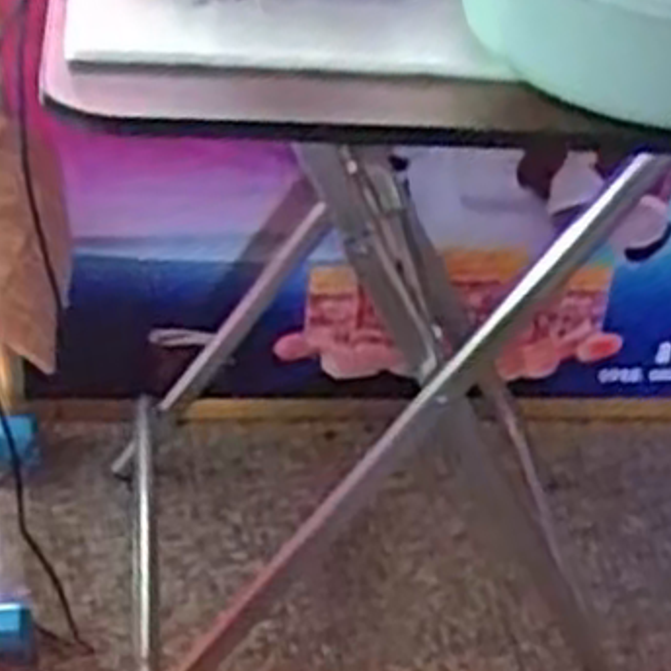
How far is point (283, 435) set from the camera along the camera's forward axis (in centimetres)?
168.6

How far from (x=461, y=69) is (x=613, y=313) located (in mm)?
799

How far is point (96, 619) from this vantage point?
57.00 inches

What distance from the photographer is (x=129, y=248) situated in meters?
1.55

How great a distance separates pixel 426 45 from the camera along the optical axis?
37.05 inches

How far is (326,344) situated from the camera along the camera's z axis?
1.62m

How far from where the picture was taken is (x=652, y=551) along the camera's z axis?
1548mm

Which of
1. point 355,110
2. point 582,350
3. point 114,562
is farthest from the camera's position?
point 582,350

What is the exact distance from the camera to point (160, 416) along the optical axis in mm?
1600

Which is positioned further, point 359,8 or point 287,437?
point 287,437

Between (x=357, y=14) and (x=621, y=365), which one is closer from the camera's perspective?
(x=357, y=14)

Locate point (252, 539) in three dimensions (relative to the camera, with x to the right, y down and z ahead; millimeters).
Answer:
(-92, 226, 1538)

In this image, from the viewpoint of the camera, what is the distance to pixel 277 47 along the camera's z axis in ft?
2.97

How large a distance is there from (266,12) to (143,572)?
2.501 ft

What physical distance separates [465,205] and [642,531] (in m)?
0.42

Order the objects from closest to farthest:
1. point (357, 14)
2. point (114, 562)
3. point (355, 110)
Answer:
point (355, 110) < point (357, 14) < point (114, 562)

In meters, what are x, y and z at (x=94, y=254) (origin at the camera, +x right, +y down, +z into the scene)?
(-0.268, -0.090, 1.554)

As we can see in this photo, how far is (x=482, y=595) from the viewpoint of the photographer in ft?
4.74

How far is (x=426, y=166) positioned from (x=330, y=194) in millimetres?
119

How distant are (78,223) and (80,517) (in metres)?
0.32

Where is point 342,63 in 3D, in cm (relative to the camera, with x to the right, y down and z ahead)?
(0.4, -17.8, 92.1)

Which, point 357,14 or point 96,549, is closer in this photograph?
point 357,14

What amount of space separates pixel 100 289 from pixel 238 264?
0.16m
